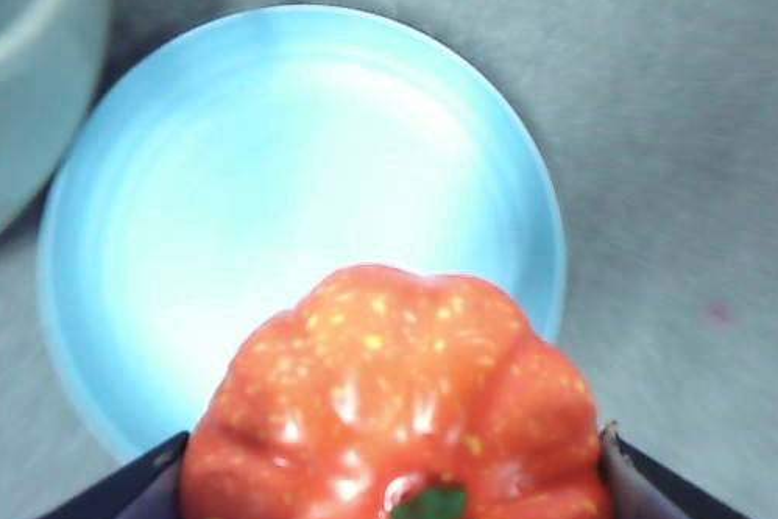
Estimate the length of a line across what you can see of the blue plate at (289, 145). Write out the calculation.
True size ≈ 19.9 cm
Opposite edges: (40, 278), (528, 137)
Size in pixels = √((528 - 40)² + (278 - 137)²) = 508 px
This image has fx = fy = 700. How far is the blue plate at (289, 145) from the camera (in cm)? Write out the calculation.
Depth = focal length · true size / size in pixels = 700 · 19.9 / 508 = 27.4 cm
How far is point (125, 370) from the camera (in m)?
0.286
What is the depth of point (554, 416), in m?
0.118
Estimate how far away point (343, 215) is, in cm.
29.7
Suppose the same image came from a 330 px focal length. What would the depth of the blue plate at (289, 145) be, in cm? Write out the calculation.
Depth = focal length · true size / size in pixels = 330 · 19.9 / 508 = 12.9 cm
